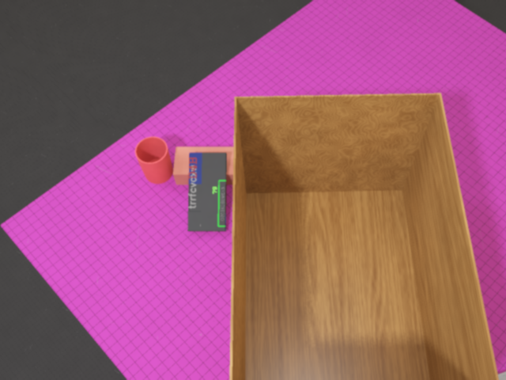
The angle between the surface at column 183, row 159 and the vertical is 90°.
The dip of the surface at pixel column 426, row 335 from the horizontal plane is 88°.
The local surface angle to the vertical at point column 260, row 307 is 90°.
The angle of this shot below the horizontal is 61°.
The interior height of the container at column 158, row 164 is 5 centimetres.
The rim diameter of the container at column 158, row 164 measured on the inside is 4 centimetres.
